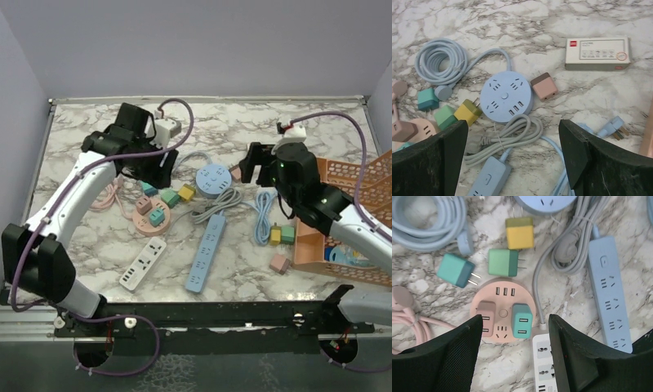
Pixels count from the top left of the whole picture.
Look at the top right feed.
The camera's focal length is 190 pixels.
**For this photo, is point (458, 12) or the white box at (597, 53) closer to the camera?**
The white box at (597, 53), I think.

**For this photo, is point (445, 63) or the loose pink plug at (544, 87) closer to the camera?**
The loose pink plug at (544, 87), I think.

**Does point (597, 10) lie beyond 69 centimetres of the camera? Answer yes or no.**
no

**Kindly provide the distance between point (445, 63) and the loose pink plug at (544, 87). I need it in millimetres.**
approx 271 millimetres

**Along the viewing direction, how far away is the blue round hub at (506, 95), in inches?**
Looks like 14.7 inches.

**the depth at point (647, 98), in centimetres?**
Around 33.9 centimetres.

